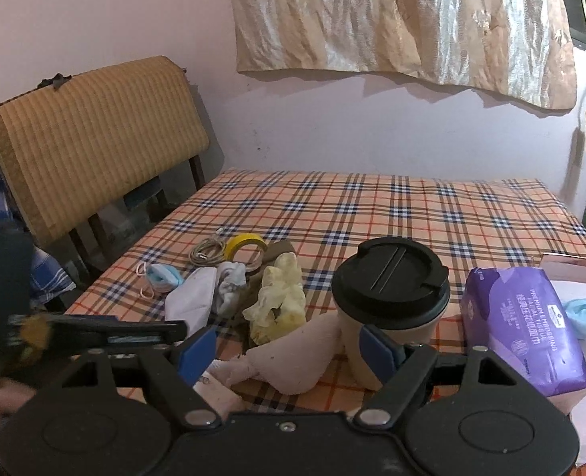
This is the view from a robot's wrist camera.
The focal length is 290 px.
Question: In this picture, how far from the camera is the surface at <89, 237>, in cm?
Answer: 116.7cm.

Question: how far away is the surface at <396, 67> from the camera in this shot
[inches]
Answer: 33.2in.

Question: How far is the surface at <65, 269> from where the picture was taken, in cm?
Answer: 111.9cm.

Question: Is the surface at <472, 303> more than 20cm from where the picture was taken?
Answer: Yes.

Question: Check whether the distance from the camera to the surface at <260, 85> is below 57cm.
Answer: No.

